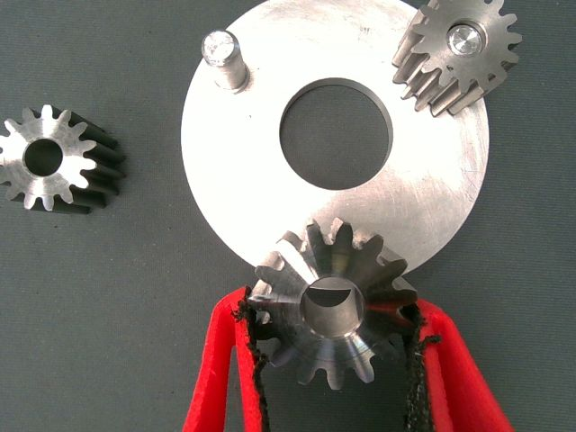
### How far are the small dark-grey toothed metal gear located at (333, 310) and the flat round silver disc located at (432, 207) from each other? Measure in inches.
3.5

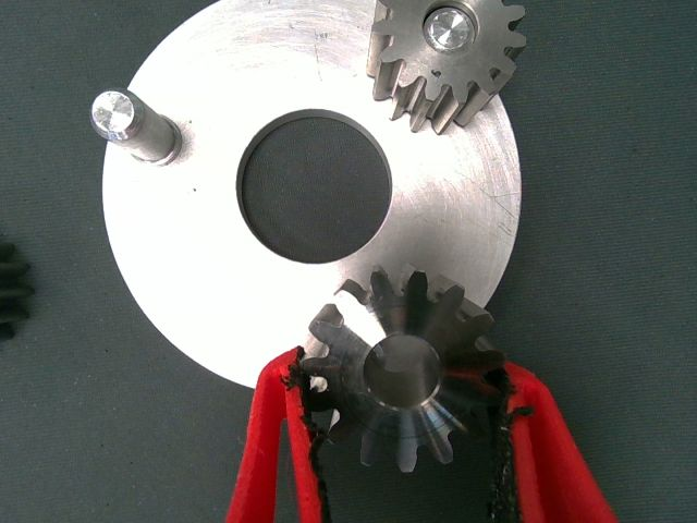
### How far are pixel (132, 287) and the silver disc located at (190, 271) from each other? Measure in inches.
0.8

